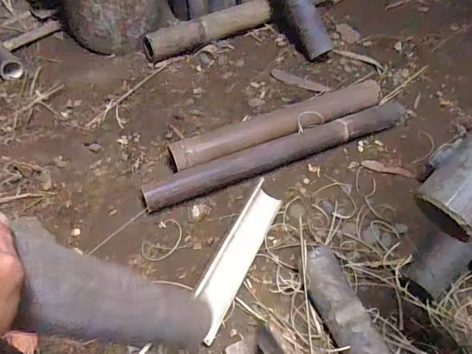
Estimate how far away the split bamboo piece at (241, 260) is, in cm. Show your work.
Edges: (274, 198), (203, 342)
Physical size ~ 31.5 cm
Apparent size = sqrt((274 - 203)**2 + (342 - 198)**2) = 161 px
Focal length ~ 400 px
Depth = focal length * physical size / apparent size = 400 * 31.5 / 161 = 78.3 cm
